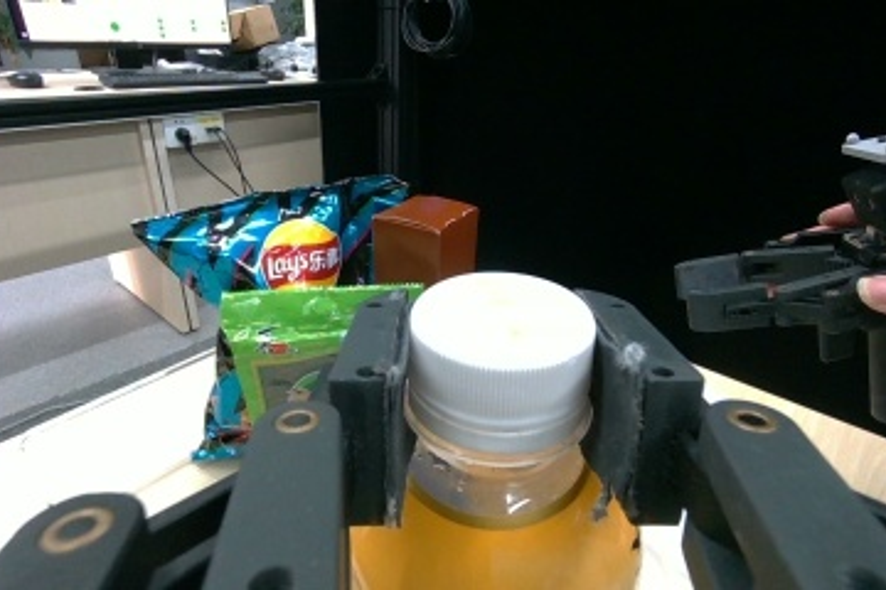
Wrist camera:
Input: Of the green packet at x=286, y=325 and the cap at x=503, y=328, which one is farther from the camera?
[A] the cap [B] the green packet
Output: [B] the green packet
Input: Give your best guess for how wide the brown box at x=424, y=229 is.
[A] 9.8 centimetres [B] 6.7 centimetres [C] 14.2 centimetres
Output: [B] 6.7 centimetres
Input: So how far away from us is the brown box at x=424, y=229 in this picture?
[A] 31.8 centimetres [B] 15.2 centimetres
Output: [A] 31.8 centimetres
